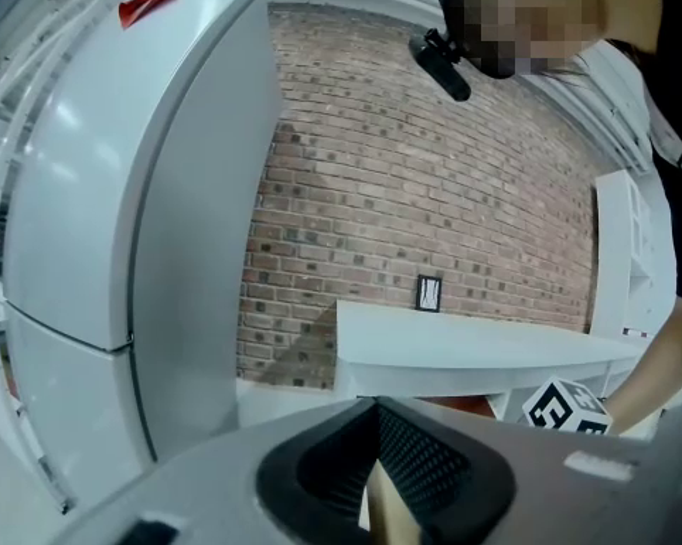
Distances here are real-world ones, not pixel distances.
straight-line distance the spot at pixel x=541, y=235 to the spot at pixel x=299, y=184: 1312 mm
nearest pick (the spot at pixel x=440, y=331, the spot at pixel x=259, y=306): The spot at pixel x=440, y=331
brick wall position in the image: x=392, y=204
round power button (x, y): Not found
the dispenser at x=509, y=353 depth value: No dispenser in this image
